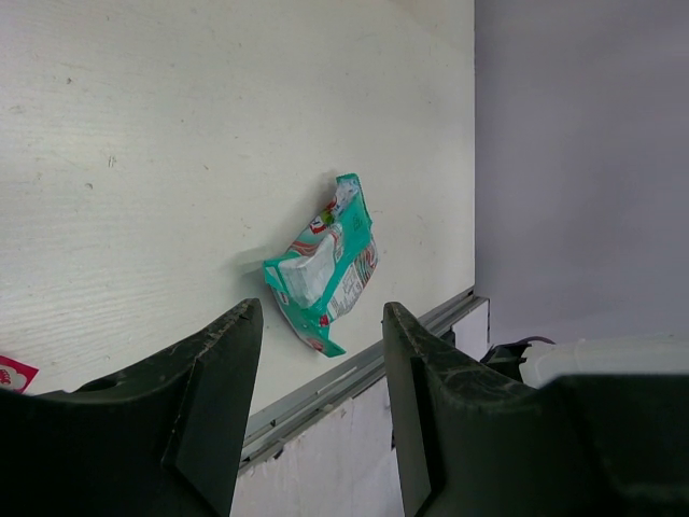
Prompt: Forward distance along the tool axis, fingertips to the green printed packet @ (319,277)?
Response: 5.3 in

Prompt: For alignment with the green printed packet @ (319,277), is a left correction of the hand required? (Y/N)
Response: Y

